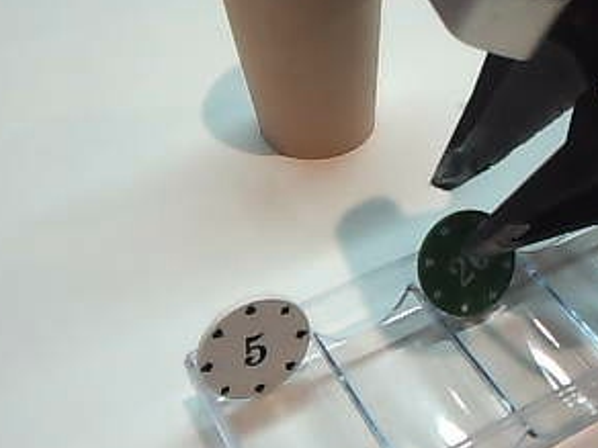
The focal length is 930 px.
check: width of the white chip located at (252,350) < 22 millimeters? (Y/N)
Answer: N.
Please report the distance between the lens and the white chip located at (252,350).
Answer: Close to 29.8 centimeters.
